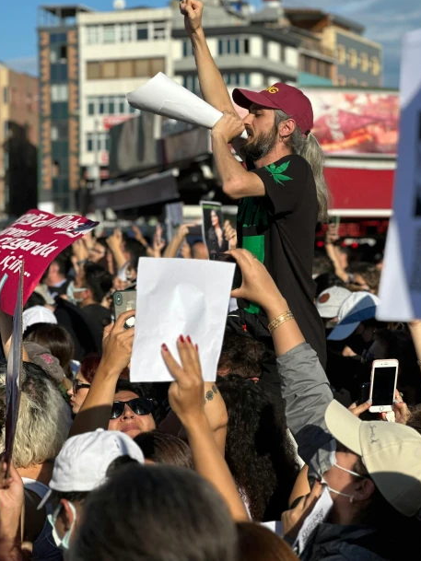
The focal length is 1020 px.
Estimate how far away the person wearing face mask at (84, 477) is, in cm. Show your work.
Edge pixels: (135, 442), (33, 560)
Actual size ≈ 36.8 cm
Apparent size = sqrt((135 - 33)^2 + (560 - 442)^2) = 156 px
Distance from the camera = focal length * actual size / apparent size = 1020 * 36.8 / 156 = 240.6 cm
